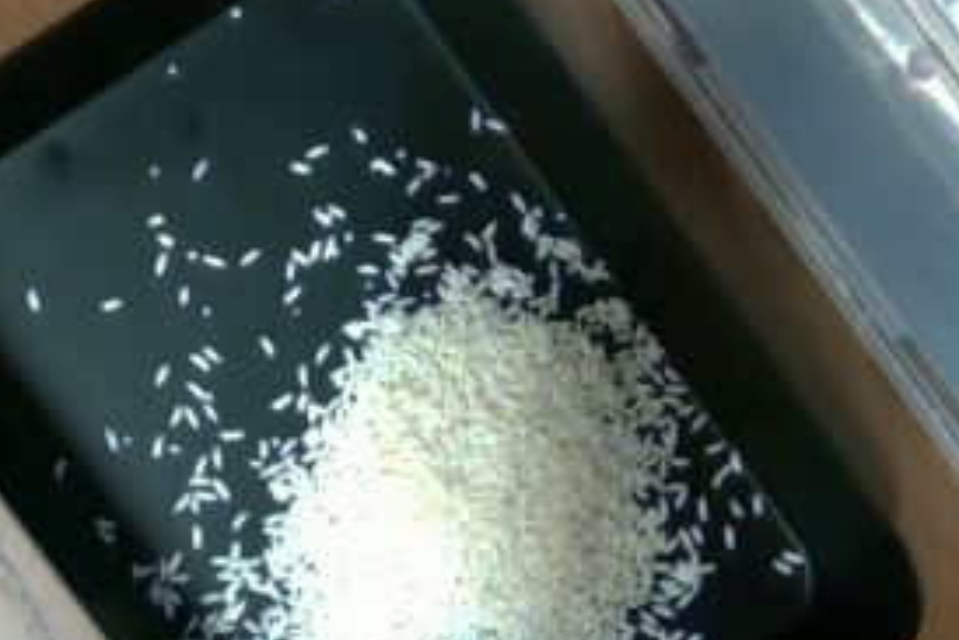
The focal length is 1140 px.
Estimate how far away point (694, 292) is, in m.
0.334
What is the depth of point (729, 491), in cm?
34.3
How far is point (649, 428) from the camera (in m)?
0.341
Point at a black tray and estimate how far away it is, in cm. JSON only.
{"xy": [225, 64], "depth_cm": 33.2}
